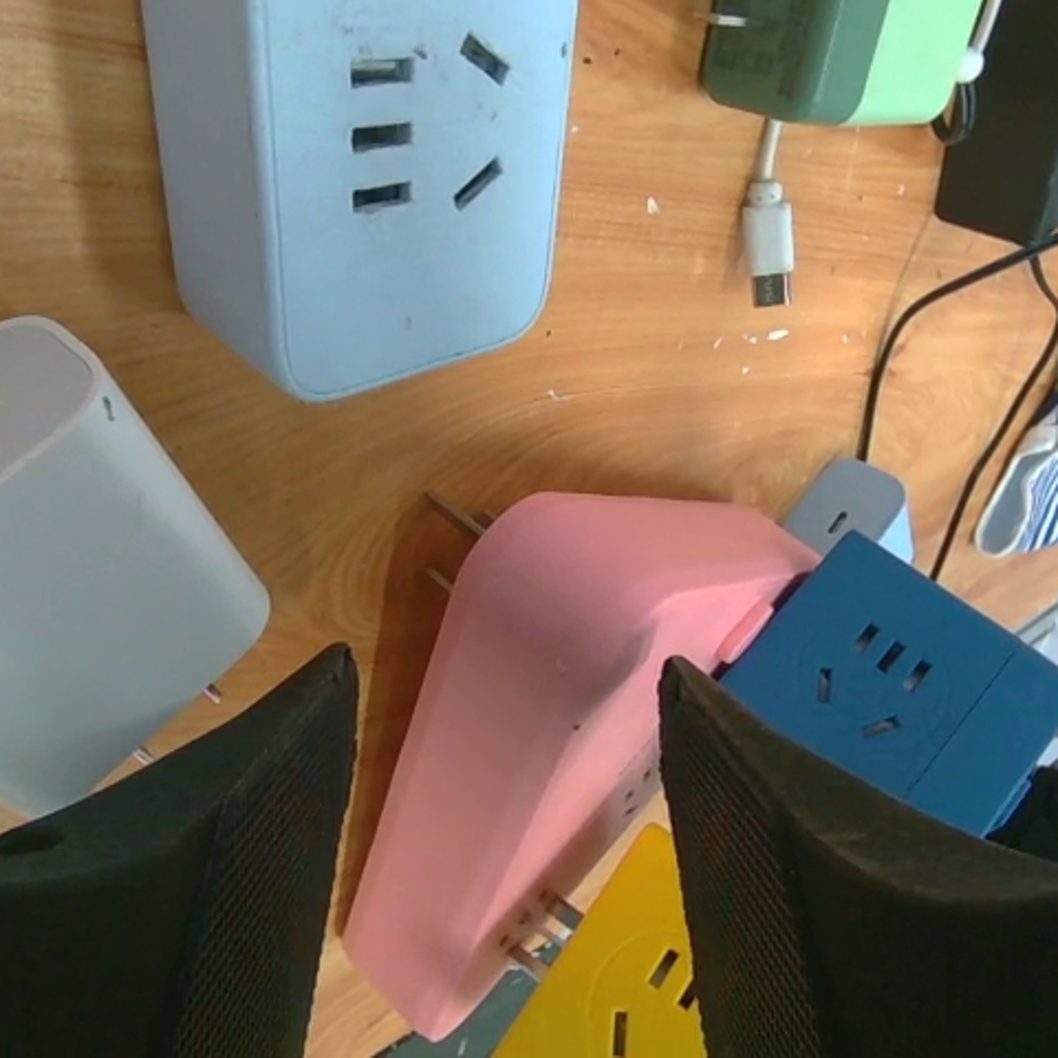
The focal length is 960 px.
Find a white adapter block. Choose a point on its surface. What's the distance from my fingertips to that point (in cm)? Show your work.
Where the fingertips would meet: pixel (504, 657), depth ≈ 14.9 cm
White adapter block: pixel (358, 115), depth ≈ 9.8 cm
Ahead = object depth - fingertip depth = 9.8 - 14.9 = -5.1 cm
Right of the fingertips ≈ -1.5 cm
Down from the fingertips ≈ -6.2 cm
Total distance = sqrt(ahead^2 + right^2 + down^2) = sqrt((-5.1)^2 + (-1.5)^2 + (-6.2)^2) = 8.2 cm
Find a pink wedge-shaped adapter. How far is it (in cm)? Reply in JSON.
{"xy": [611, 583], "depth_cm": 14.7}
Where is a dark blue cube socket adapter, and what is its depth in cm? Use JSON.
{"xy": [884, 673], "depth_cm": 19.9}
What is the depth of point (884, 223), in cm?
24.9
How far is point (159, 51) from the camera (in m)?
0.101
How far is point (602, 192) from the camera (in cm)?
16.9
